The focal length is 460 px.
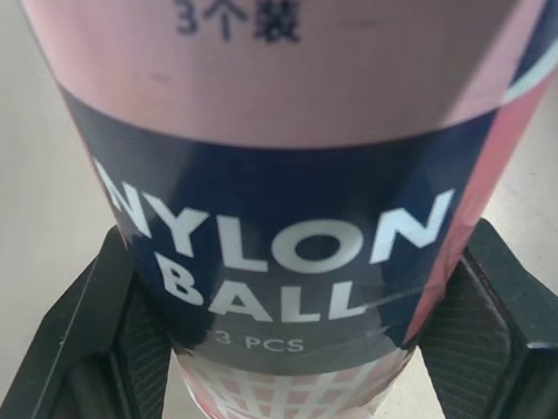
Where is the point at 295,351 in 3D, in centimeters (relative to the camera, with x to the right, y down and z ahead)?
(0.2, 1.9, 6.2)

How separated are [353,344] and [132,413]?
3.2 cm

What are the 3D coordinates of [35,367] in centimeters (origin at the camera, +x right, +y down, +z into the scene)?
(-3.1, 2.0, 5.7)

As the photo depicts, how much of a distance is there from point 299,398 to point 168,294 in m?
0.028

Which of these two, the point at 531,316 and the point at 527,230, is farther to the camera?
the point at 527,230

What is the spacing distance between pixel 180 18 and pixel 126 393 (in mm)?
49

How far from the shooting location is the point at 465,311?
0.221 ft

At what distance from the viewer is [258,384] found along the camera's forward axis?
0.069m

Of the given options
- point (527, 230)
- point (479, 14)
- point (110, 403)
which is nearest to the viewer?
point (479, 14)

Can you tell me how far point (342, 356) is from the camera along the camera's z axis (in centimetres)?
6.4

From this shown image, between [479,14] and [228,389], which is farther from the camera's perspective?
[228,389]

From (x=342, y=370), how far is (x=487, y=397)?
0.019 metres

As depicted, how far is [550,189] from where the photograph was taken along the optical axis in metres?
0.136

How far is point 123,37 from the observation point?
0.041m

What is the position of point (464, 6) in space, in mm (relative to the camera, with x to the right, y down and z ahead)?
(15, -17, 38)

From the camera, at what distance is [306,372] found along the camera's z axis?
0.066 meters

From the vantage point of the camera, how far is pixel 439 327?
0.244 ft

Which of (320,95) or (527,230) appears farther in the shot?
(527,230)

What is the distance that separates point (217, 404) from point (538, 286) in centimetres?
5.5

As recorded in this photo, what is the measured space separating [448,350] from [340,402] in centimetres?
1.9

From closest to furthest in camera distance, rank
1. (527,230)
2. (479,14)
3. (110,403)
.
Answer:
(479,14) → (110,403) → (527,230)

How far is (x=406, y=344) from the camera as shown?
0.070 m

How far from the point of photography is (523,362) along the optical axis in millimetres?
59
